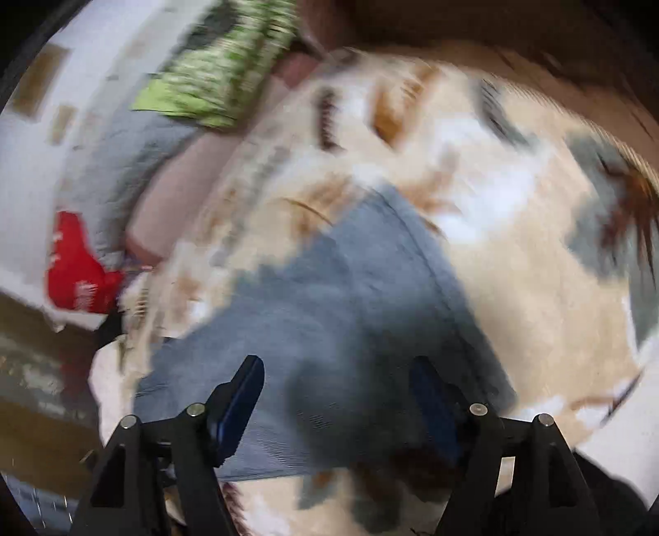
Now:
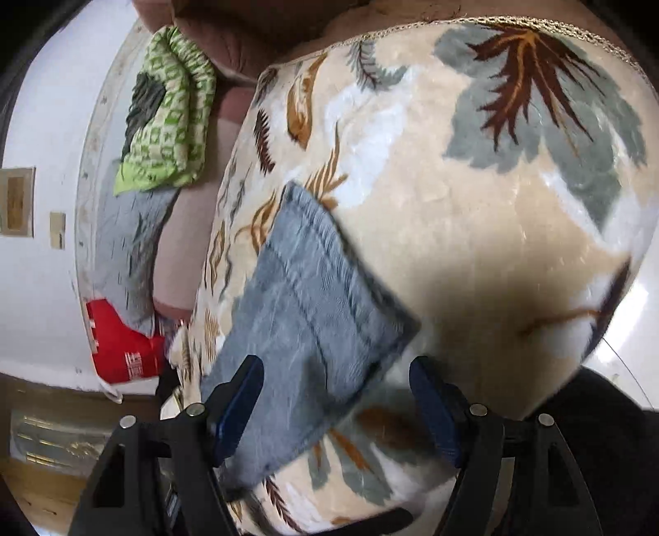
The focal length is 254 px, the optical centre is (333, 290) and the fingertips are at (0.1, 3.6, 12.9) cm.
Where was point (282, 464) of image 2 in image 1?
[264, 476]
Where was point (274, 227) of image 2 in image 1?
[341, 220]
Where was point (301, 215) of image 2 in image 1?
[392, 224]
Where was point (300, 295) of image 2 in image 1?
[369, 316]
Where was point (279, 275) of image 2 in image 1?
[335, 278]
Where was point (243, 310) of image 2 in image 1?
[256, 294]
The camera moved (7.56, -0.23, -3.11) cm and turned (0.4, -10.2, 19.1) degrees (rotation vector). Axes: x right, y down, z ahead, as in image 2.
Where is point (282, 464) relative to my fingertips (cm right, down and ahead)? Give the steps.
Same point in image 1: (264, 476)
Lens distortion: too large to triangulate
Depth by eye ~ 21.4 cm
Right of the camera ~ -5.3 cm
Down from the camera ~ 18.0 cm
From the fingertips = (right, down, depth) - fingertips = (-5.3, 18.0, 21.4) - (0.1, 3.6, 12.9) = (-5.4, 14.4, 8.5) cm
Is that point where the fingertips would close? no
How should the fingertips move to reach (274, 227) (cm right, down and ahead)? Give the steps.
Same point in image 1: (341, 220)
Lens distortion: small
Without the rotation = (341, 220) rotated by (-0.4, 10.2, -19.1) degrees = (362, 215)
Shift in x = 362 - 274 = 88 px
Pixels from centre = 362 - 333 = 29 px
Depth = (focal length * move right - pixels from centre * move ahead) / shift = (254 * 7.56 - 29 * (-3.11)) / 88 = (1920.24 - (-90.19)) / 88 = 2010.43 / 88 = 22.8 cm
Right of the camera ~ -5.5 cm
Down from the camera ~ -5.9 cm
From the fingertips = (right, down, depth) - fingertips = (-5.5, -5.9, 22.8) - (0.1, 3.6, 12.9) = (-5.6, -9.5, 9.9) cm
Is that point where the fingertips would close? no
